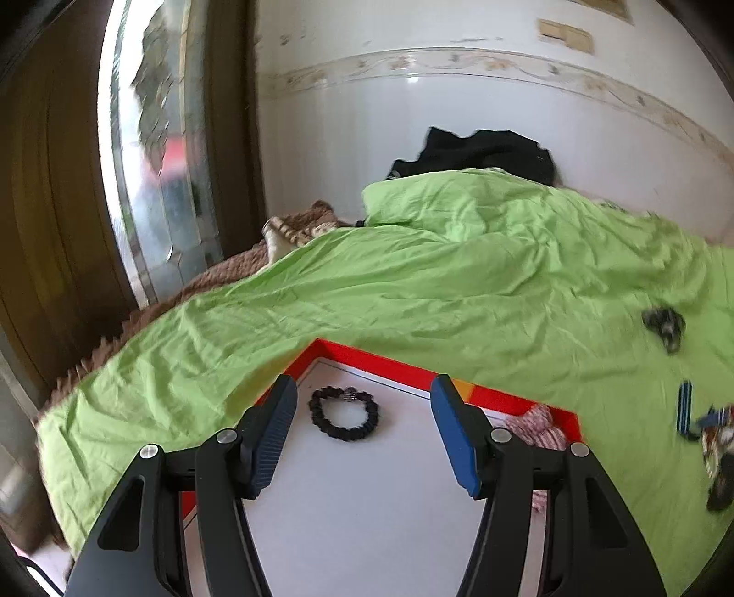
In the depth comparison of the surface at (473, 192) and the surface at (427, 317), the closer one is the surface at (427, 317).
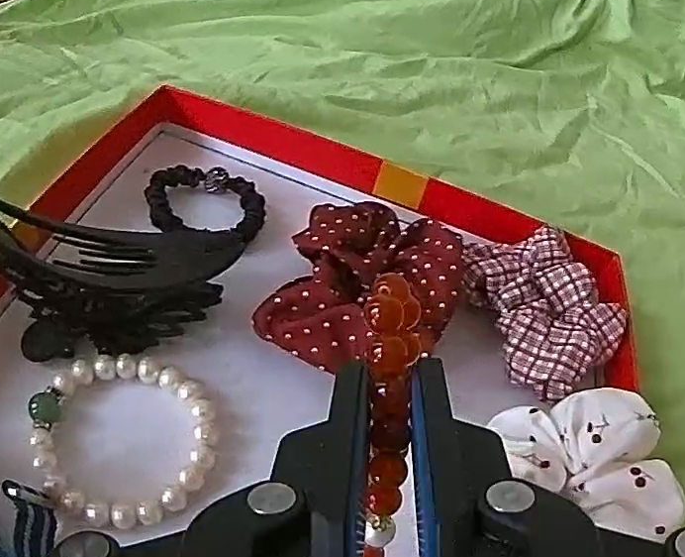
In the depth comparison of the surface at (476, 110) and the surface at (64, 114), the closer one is the surface at (64, 114).
